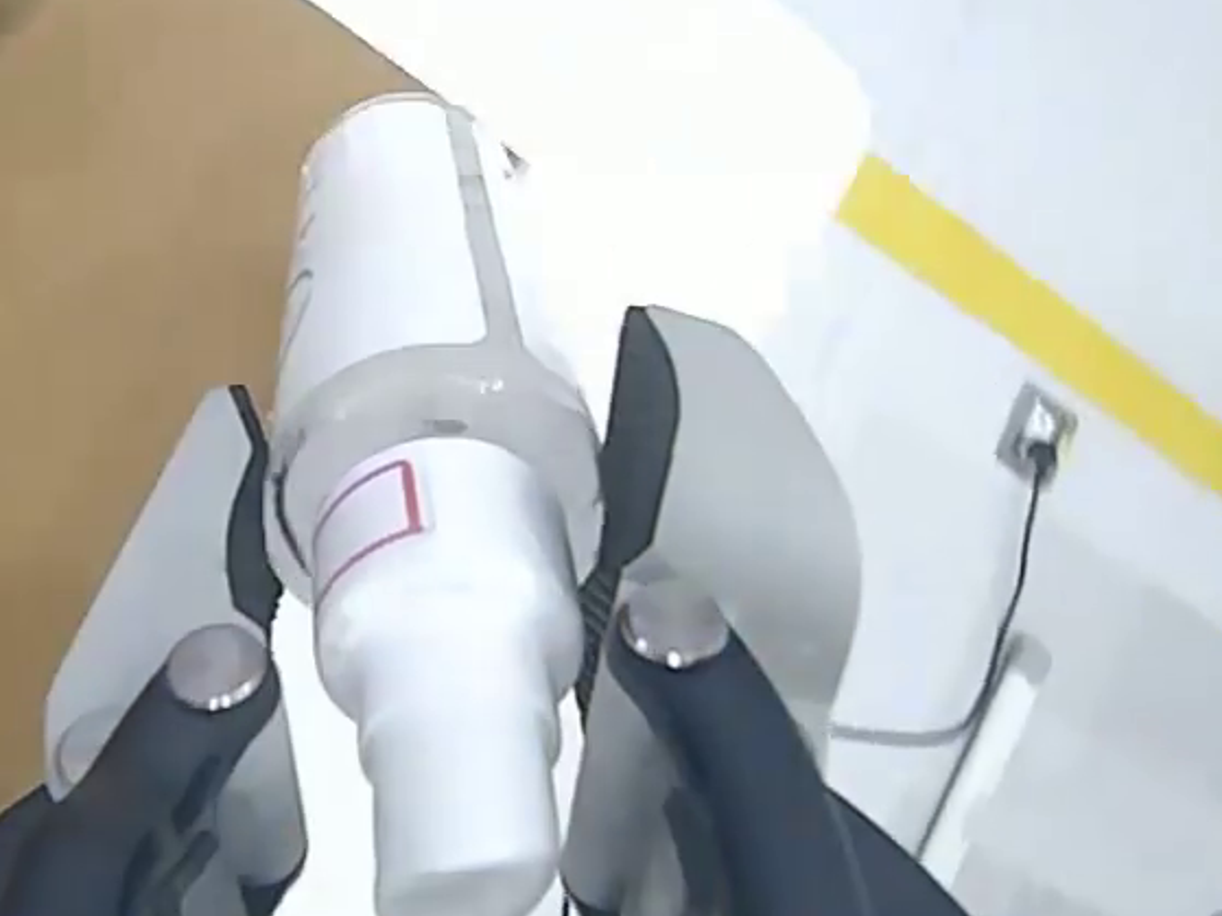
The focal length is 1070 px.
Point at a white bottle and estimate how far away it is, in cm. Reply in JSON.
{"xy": [433, 506], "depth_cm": 10.5}
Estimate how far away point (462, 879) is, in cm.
8.6
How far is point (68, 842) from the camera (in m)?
0.08
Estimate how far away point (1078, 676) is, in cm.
141.3
